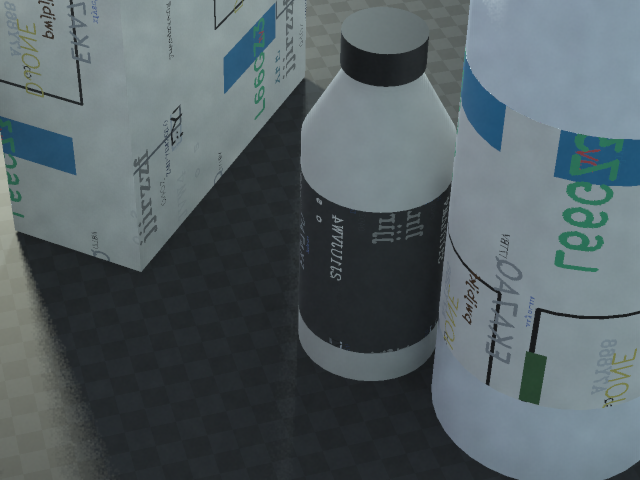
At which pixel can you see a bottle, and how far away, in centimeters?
(374,203), 50.4 centimeters

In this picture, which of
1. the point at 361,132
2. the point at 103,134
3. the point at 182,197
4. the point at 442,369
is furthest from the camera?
the point at 182,197

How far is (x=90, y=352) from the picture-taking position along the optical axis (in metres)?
0.570

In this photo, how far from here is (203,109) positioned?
61.7 cm

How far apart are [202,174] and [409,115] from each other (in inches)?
6.45

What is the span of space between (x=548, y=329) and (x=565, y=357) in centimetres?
1.3

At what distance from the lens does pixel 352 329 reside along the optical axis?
0.544m

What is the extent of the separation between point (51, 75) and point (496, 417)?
0.702 ft

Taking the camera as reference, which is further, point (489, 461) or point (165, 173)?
point (165, 173)

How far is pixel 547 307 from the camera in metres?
0.469

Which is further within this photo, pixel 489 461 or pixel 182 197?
pixel 182 197

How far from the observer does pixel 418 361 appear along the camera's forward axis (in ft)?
1.852

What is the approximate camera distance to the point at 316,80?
28.29 inches

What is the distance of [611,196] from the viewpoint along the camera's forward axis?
0.436 m

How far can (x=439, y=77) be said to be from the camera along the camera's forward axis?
72.3 centimetres

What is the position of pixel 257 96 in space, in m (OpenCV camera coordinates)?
(-0.029, -0.066, 0.669)

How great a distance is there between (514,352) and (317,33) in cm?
30.9

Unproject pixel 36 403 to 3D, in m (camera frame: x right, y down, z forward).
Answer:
(-0.108, 0.062, 0.548)
